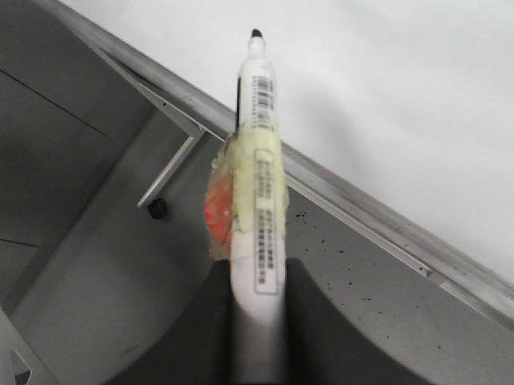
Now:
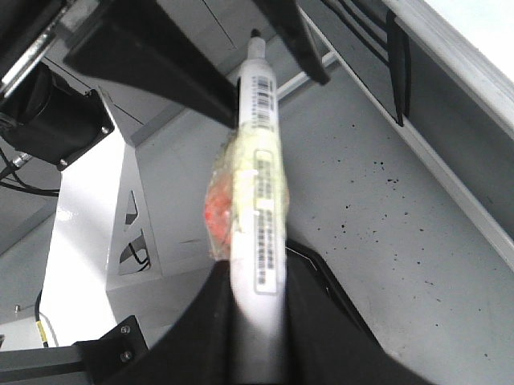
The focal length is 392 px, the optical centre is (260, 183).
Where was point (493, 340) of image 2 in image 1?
[440, 331]
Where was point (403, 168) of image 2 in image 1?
[306, 200]
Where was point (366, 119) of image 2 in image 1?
hidden
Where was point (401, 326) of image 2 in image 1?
hidden
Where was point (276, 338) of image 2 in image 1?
moved
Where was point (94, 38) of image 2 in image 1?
moved
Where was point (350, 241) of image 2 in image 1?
hidden
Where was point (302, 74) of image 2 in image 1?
[185, 144]
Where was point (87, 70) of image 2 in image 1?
moved
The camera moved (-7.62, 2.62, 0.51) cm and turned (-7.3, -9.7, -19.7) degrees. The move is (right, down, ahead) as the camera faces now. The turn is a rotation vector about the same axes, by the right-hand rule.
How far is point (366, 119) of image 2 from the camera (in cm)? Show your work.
Same point in image 1: hidden, so can't triangulate
Depth ≈ 115.9 cm
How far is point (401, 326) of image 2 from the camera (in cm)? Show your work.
Same point in image 1: hidden, so can't triangulate
Depth ≈ 97.5 cm
